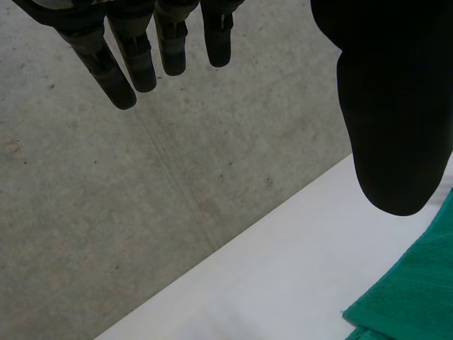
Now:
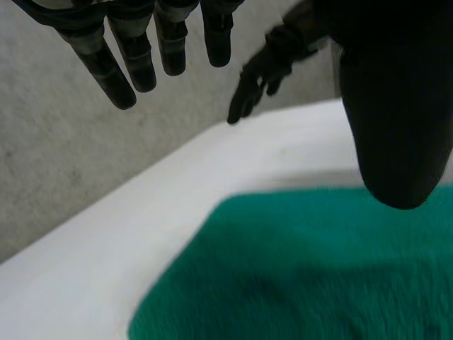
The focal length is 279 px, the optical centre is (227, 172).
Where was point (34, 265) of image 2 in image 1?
[261, 244]
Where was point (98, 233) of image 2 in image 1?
[310, 223]
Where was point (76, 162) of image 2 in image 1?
[269, 170]
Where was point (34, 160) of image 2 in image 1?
[244, 168]
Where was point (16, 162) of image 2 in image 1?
[234, 169]
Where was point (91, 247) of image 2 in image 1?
[311, 233]
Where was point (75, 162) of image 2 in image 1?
[269, 170]
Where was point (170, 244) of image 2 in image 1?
[400, 229]
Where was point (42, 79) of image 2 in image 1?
[249, 107]
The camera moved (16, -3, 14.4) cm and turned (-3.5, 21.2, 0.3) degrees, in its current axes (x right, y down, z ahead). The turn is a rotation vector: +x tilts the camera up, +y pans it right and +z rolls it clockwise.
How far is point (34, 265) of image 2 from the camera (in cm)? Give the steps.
Match in image 1: (261, 244)
Lens distortion: small
Without the rotation = (261, 244) rotated by (3.5, -21.2, -0.3) degrees = (157, 227)
Parallax in x = 157 - 34 = 123 px
Pixels from centre = 157 - 227 = -70 px
Depth = (focal length * move right - pixels from centre * move ahead) / parallax = (279 * 16 - (-70) * 14.4) / 123 = (4464 - (-1008)) / 123 = 5472 / 123 = 44.5 cm
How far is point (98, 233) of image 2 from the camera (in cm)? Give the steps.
Match in image 1: (310, 223)
Lens distortion: small
Without the rotation = (310, 223) rotated by (3.5, -21.2, -0.3) degrees = (204, 204)
Parallax in x = 204 - 98 = 106 px
Pixels from centre = 204 - 227 = -23 px
Depth = (focal length * move right - pixels from centre * move ahead) / parallax = (279 * 16 - (-23) * 14.4) / 106 = (4464 - (-331.2)) / 106 = 4795.2 / 106 = 45.2 cm
